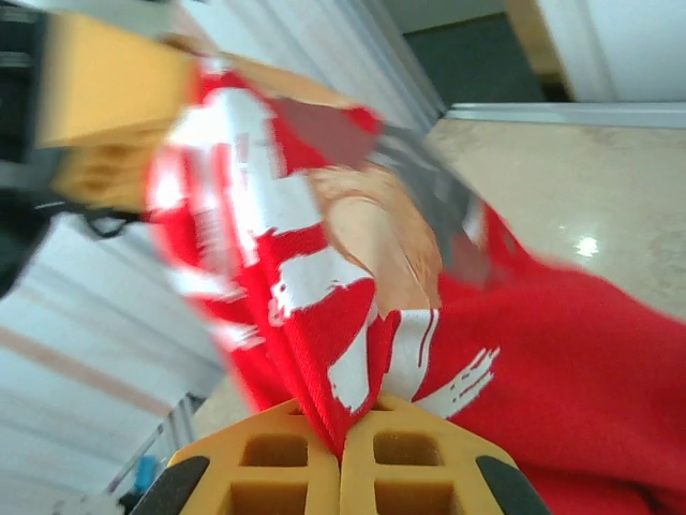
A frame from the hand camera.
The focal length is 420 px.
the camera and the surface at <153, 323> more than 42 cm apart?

Yes.

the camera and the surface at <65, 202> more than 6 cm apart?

Yes.

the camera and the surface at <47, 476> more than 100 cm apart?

No.

